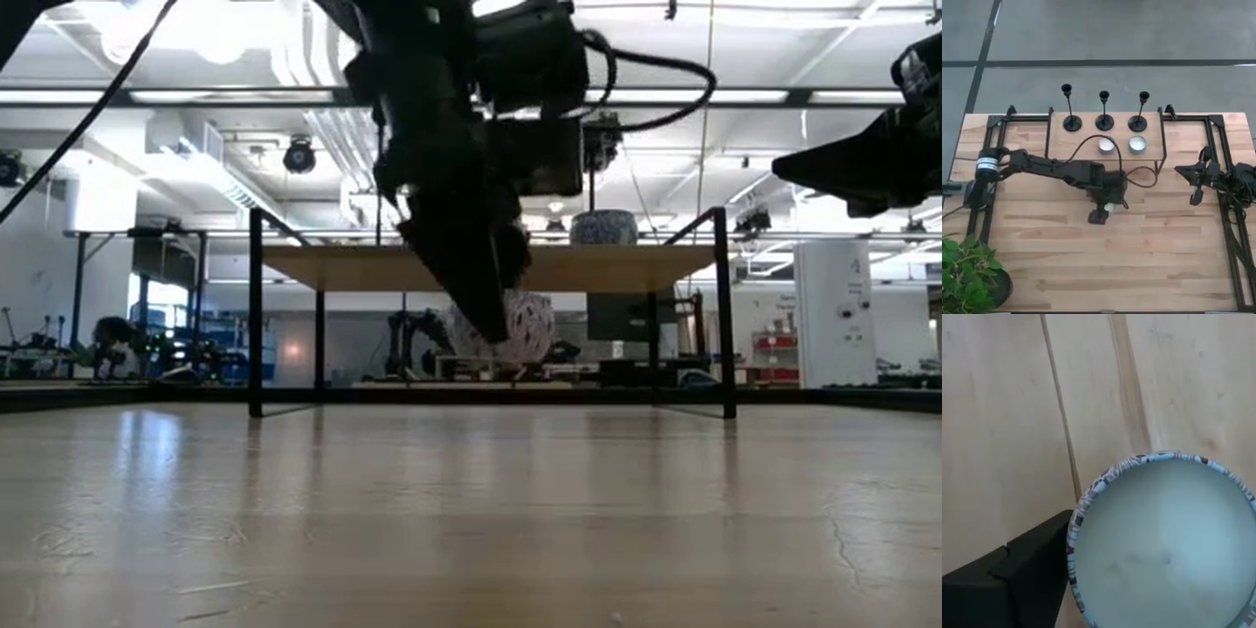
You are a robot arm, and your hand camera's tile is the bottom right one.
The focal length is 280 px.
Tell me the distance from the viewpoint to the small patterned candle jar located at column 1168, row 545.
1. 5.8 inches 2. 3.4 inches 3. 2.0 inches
2
